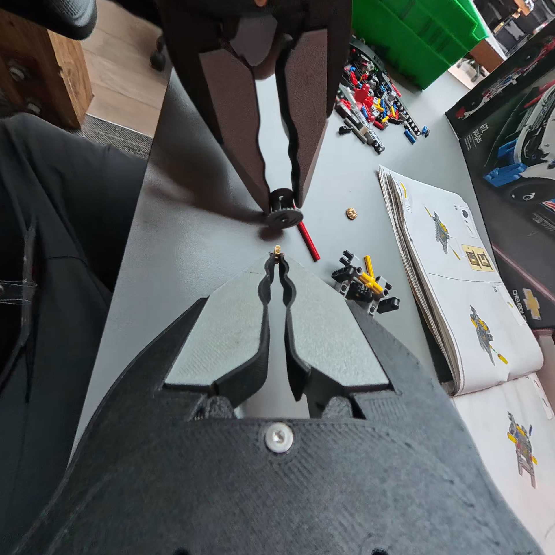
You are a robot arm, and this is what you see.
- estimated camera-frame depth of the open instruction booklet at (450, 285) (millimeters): 271
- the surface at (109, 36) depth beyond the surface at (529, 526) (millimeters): 827
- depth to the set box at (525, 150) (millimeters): 366
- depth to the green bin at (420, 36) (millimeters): 391
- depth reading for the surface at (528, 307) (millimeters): 318
